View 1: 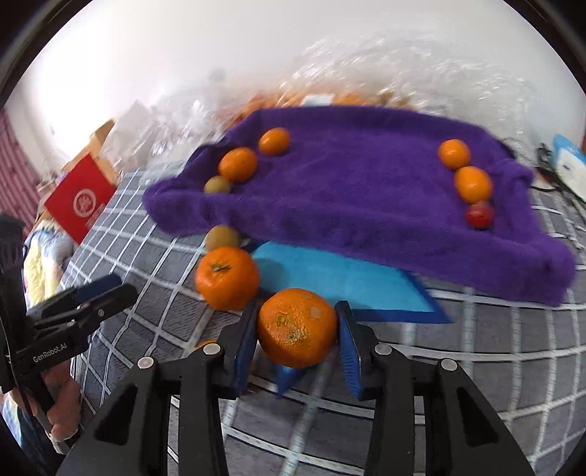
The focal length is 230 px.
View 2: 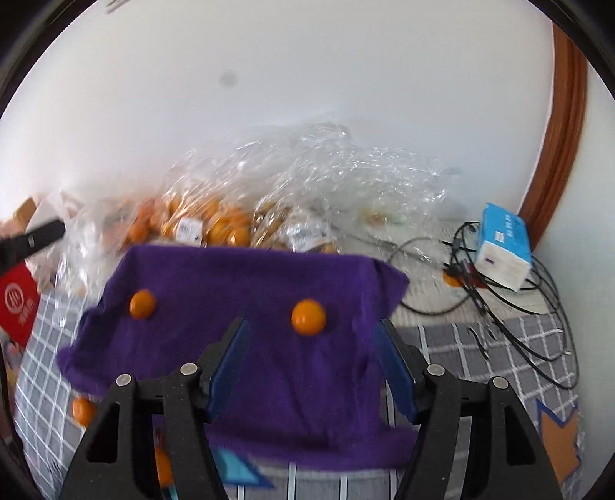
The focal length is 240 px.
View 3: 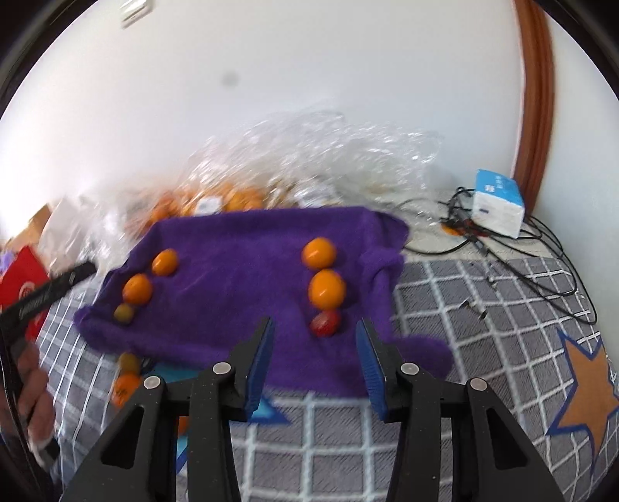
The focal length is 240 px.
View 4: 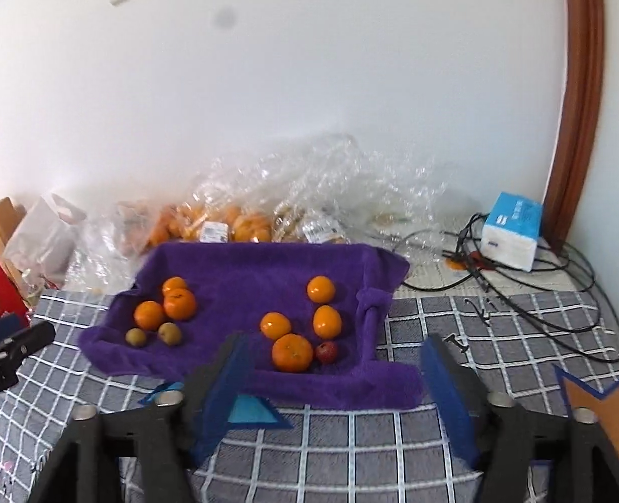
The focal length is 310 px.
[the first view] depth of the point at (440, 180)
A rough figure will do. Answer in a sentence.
The point at (440, 180) appears at a camera distance of 17 centimeters.
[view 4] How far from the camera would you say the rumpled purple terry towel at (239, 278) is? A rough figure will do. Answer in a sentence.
The distance between the lens and the rumpled purple terry towel at (239, 278) is 43 centimeters.
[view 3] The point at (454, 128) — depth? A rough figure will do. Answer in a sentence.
The estimated depth of the point at (454, 128) from the camera is 34 centimeters.
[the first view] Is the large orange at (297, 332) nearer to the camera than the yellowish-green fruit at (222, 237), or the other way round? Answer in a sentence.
Of the yellowish-green fruit at (222, 237) and the large orange at (297, 332), the one in front from the camera's view is the large orange.
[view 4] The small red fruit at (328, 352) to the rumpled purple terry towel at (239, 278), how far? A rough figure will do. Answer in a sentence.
The rumpled purple terry towel at (239, 278) lies at a distance from the small red fruit at (328, 352) of about 19 centimeters.
